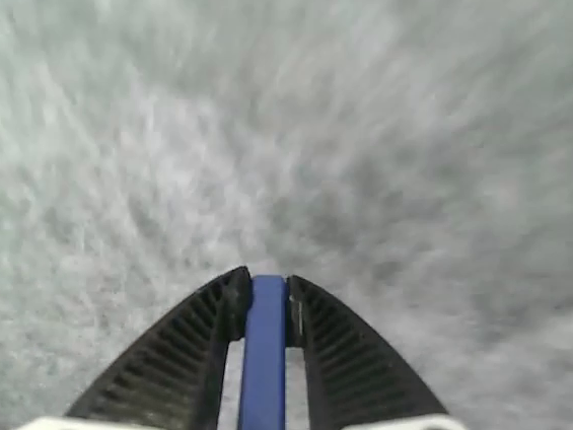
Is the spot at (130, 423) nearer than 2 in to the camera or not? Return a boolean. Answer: False
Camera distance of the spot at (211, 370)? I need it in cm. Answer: That's 9 cm.
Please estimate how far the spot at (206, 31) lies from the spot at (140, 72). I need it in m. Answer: I get 0.02 m.
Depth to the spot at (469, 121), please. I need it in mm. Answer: 112 mm, roughly.
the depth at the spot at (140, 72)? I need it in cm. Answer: It's roughly 11 cm from the lens.
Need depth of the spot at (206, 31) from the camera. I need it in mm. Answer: About 103 mm.
